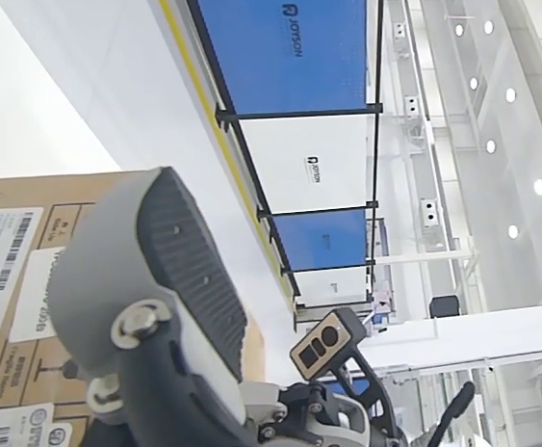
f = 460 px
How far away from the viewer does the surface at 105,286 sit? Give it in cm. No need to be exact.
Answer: Roughly 10 cm from the viewpoint.
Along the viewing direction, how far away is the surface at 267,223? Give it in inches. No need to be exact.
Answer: It's roughly 183 in from the lens.
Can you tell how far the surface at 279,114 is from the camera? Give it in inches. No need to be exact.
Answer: The surface at 279,114 sits about 133 in away.
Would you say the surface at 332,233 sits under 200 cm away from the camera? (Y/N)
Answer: N
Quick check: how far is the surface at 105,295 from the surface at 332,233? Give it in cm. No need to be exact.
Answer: Somewhere around 464 cm.
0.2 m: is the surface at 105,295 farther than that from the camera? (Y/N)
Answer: N
